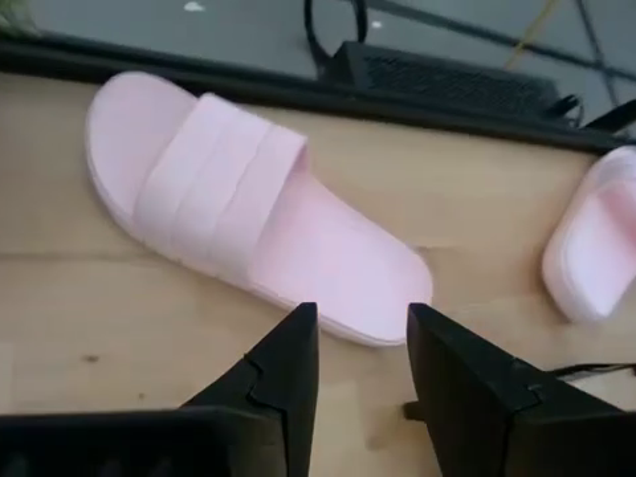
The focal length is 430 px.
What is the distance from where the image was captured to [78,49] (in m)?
0.260

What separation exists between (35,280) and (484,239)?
0.325 metres

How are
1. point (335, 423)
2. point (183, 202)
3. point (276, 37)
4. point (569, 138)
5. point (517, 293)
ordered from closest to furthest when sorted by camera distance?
point (183, 202) → point (335, 423) → point (517, 293) → point (569, 138) → point (276, 37)

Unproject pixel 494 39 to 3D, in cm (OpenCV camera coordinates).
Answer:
(82.1, -92.5, 197.3)

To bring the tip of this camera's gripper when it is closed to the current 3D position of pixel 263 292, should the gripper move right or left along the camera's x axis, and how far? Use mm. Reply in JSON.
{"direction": "left", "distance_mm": 43}

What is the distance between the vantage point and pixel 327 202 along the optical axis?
28.5 cm

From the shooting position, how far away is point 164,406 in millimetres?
233

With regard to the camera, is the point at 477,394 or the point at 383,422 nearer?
the point at 477,394

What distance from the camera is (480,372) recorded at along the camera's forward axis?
6.8 cm

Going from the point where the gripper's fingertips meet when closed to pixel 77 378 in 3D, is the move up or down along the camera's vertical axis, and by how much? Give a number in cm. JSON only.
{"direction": "down", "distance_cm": 5.2}

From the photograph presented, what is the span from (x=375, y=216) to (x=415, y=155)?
2.94 inches

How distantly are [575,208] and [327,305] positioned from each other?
305mm

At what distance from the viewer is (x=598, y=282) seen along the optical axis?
362mm

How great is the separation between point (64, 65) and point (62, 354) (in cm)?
16.8

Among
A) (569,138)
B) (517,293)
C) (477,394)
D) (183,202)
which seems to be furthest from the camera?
(569,138)

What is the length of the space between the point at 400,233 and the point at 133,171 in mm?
193

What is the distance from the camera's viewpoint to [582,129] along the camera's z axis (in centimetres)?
46.3

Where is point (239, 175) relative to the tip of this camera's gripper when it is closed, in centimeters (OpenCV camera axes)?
(-5.5, -5.5, 12.7)

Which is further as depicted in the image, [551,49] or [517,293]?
[551,49]

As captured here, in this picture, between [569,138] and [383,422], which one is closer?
[383,422]

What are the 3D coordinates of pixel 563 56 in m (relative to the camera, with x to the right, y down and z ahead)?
(1.241, -0.919, 2.136)

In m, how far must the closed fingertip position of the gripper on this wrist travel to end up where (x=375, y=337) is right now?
0.162

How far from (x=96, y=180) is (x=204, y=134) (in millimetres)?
67

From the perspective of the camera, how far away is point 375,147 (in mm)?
347

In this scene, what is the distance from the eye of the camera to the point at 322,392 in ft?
0.890

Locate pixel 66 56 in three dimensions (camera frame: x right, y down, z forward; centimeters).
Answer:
(-14.9, -10.8, 25.5)

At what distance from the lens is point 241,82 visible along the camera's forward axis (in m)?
0.300
